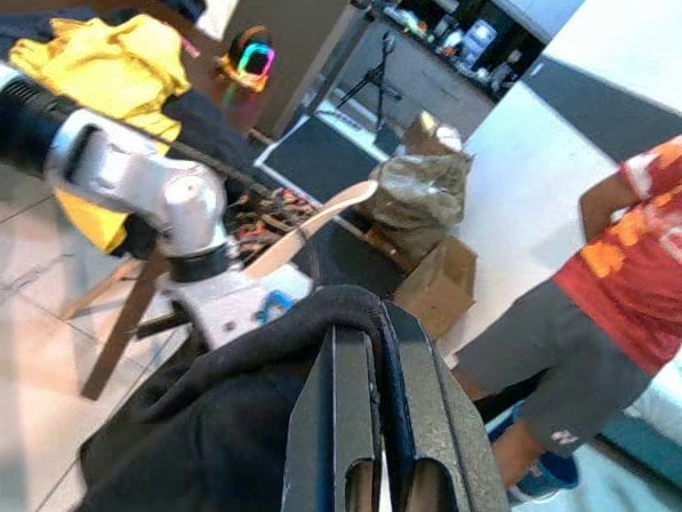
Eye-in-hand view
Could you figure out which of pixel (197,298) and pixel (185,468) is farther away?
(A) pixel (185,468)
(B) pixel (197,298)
(B)
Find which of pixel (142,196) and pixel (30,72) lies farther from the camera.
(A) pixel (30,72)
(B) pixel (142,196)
(A)
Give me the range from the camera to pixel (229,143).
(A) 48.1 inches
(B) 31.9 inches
(B)
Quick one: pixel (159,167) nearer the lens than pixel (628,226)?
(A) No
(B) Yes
(B)
